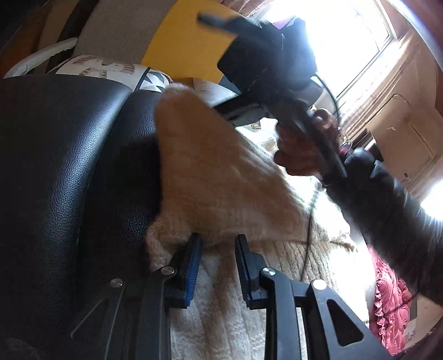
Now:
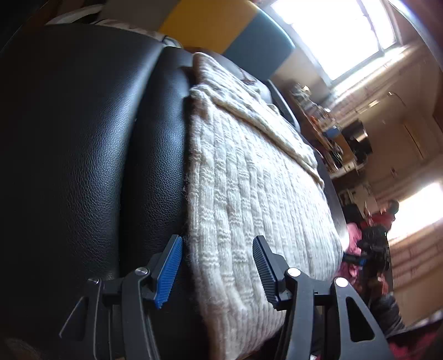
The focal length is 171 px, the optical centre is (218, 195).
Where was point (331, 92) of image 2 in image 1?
[339, 106]
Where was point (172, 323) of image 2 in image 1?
out of view
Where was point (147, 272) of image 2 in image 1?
on the gripper
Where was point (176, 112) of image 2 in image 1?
hidden
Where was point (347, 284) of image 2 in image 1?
on the gripper
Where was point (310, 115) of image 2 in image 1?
hidden
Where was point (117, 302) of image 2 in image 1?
on the gripper
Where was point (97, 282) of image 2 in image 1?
on the gripper
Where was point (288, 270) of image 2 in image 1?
on the gripper
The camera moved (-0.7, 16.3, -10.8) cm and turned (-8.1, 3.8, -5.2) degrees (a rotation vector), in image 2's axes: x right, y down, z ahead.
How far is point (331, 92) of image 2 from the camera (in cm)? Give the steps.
Same point in image 1: (339, 106)
Lens distortion: too large to triangulate
Estimated depth ≈ 131.3 cm
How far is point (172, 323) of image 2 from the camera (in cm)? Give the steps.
Same point in image 1: out of view, so can't triangulate
Estimated depth ≈ 9.8 cm
